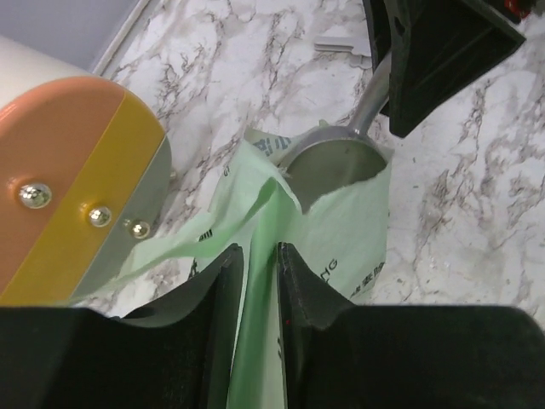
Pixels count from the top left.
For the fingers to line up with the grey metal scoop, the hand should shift 49 mm to the right.
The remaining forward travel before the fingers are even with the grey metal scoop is 88 mm.
